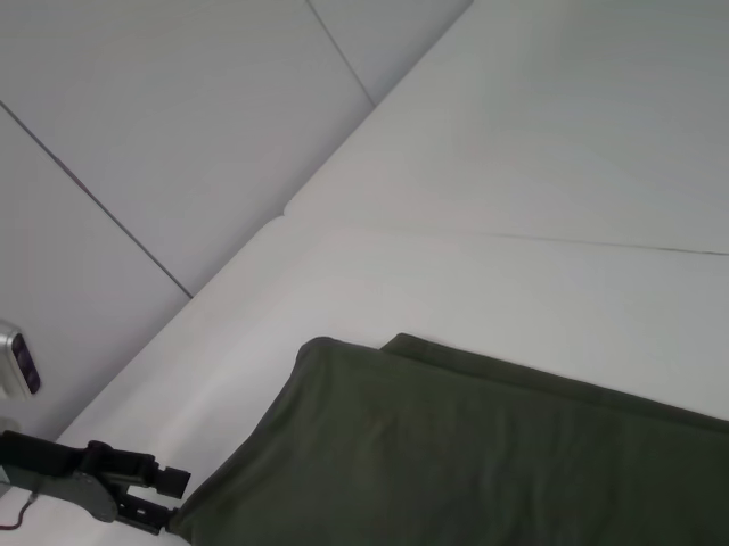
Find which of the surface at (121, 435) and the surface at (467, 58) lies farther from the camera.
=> Comparing the surface at (121, 435) with the surface at (467, 58), the object at greater depth is the surface at (467, 58).
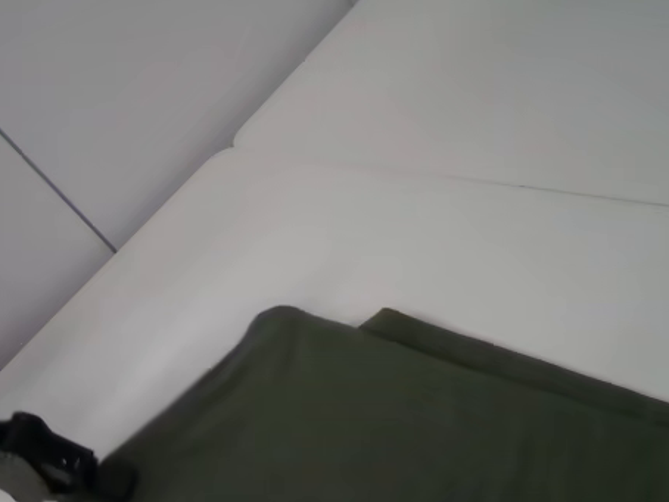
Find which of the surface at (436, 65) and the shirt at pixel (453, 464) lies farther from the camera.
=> Comparing the surface at (436, 65) with the shirt at pixel (453, 464), the object at greater depth is the surface at (436, 65).
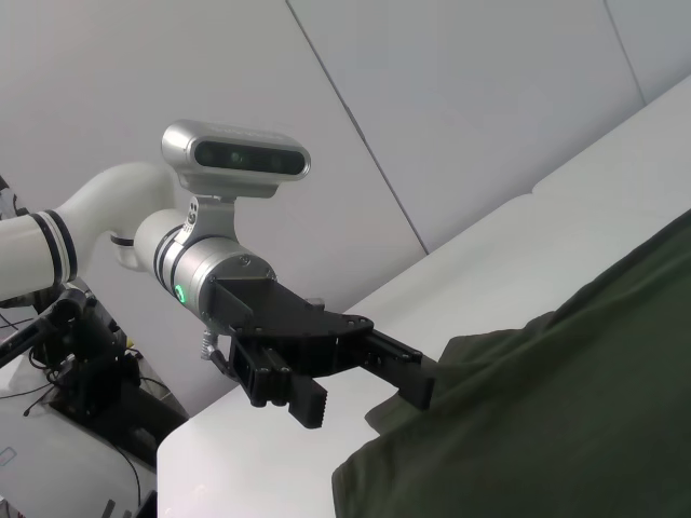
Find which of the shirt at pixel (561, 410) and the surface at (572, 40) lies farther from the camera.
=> Comparing the shirt at pixel (561, 410) with the surface at (572, 40), the object at greater depth is the surface at (572, 40).
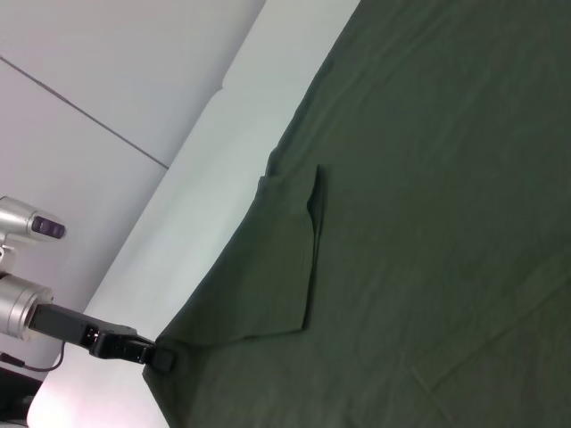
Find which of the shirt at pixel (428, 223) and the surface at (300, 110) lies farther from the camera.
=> Comparing the shirt at pixel (428, 223) with the surface at (300, 110), the object at greater depth is the surface at (300, 110).
